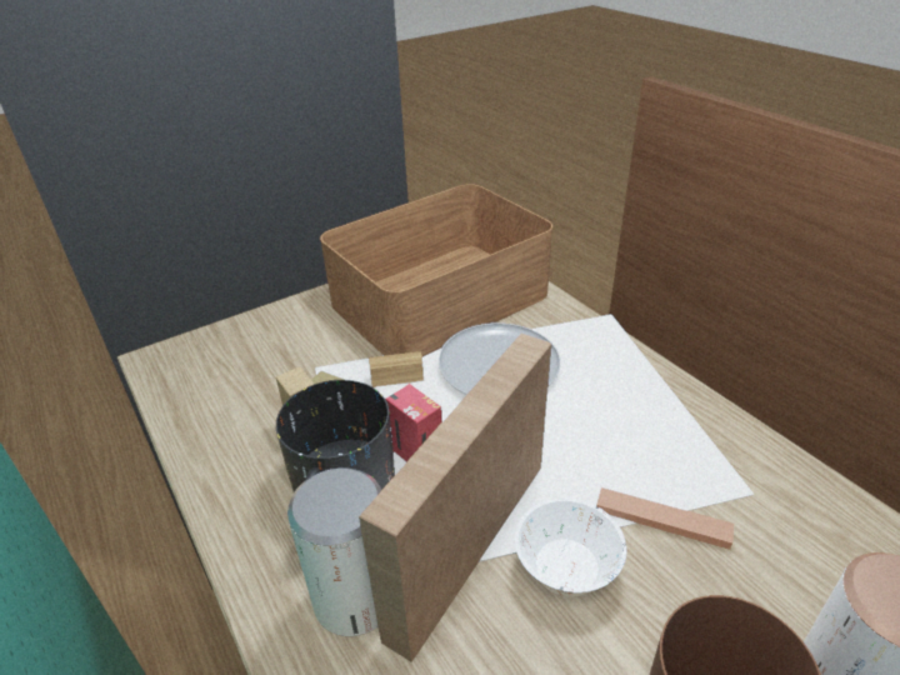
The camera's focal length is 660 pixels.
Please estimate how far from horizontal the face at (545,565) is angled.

around 0°

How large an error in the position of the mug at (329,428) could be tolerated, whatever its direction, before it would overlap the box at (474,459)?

around 77mm

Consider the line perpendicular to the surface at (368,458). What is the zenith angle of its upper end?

around 90°

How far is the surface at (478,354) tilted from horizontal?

around 0°

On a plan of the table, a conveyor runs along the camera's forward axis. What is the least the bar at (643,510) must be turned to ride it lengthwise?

around 67°

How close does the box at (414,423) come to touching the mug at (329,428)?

around 6mm

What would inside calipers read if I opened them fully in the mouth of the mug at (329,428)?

around 96mm

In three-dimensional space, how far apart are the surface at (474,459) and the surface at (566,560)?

around 149mm

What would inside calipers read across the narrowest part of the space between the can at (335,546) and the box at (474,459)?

around 6mm

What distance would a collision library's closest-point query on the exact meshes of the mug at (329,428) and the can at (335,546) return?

around 19mm

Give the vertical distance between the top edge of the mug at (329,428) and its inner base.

around 78mm

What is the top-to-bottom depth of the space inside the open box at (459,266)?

around 98mm

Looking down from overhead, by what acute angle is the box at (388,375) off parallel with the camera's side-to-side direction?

around 9°

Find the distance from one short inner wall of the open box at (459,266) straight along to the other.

around 243mm

